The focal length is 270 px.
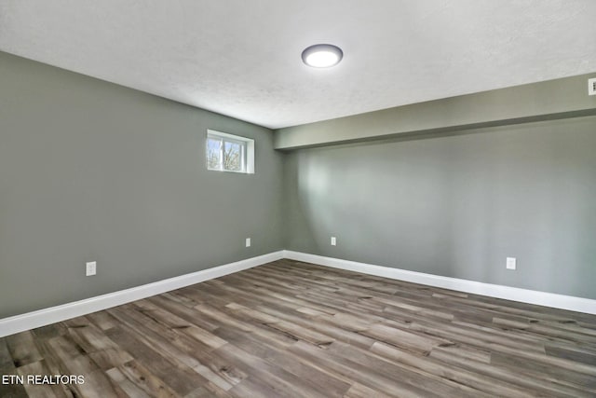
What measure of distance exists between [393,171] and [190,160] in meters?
2.73

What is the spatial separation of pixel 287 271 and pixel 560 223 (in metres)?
3.23

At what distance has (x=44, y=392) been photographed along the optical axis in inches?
59.4

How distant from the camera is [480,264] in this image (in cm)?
313

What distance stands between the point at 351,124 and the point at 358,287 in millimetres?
2189

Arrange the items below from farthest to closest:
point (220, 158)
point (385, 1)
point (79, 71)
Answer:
point (220, 158)
point (79, 71)
point (385, 1)

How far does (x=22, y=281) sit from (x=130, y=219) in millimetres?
941

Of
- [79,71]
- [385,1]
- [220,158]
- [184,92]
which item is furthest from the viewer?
[220,158]

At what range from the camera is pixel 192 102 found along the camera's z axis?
3.28 meters

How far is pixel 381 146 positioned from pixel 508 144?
145 centimetres

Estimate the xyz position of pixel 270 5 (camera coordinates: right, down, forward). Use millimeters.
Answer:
(-162, -1145, 1580)

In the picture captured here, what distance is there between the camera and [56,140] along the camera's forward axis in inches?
93.7

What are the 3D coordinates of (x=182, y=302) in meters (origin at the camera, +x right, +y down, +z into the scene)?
(-1.21, 1.09, 2.82)

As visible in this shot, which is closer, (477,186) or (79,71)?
(79,71)

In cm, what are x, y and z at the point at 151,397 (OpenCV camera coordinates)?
(-81, 109, 147)

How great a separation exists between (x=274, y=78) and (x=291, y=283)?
244 cm

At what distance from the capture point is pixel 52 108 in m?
2.36

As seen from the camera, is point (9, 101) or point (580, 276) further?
point (580, 276)

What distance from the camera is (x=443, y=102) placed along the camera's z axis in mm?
3072

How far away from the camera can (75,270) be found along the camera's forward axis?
248cm

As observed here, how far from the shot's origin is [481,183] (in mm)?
3133

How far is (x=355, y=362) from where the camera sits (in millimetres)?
1814
